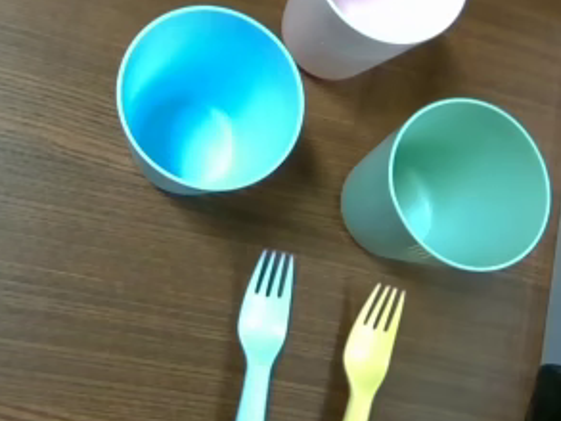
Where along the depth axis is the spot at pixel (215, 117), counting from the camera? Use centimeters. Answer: Depth: 33.2 cm.
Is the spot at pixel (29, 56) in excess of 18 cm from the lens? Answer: Yes
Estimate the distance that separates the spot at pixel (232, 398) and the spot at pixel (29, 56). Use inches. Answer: Estimated: 8.1 in.
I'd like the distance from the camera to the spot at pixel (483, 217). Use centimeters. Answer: The spot at pixel (483, 217) sits about 31.9 cm away.
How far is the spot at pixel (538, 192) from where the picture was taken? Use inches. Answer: Approximately 11.4 in.
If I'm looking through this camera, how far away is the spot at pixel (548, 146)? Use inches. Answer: Roughly 15.5 in.
